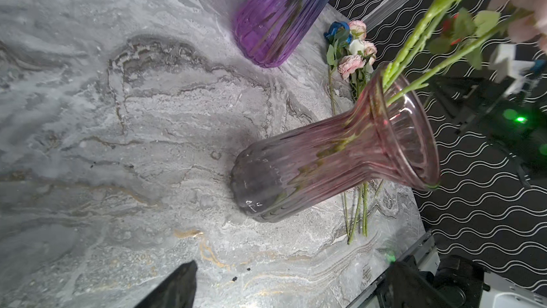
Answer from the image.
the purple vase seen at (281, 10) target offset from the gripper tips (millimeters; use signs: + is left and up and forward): [+20, +116, +311]
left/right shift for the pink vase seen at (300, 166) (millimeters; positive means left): -5
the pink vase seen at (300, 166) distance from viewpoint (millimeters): 211
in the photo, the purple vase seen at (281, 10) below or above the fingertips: above
